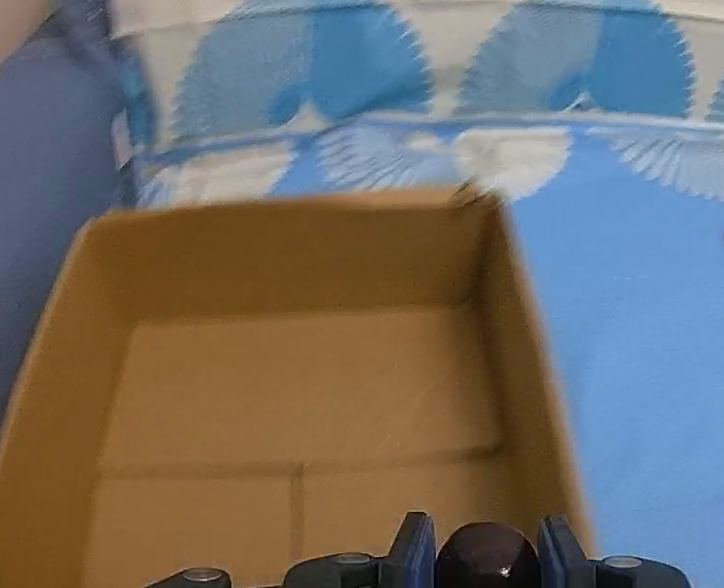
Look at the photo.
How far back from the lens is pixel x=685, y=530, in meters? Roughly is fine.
0.37 m.

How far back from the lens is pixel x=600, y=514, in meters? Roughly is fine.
0.39 m.

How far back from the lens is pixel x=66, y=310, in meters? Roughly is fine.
0.40 m.

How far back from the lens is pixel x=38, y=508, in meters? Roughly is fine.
0.33 m.

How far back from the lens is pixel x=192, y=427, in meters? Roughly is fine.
0.43 m.

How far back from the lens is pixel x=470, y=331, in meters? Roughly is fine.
0.48 m.

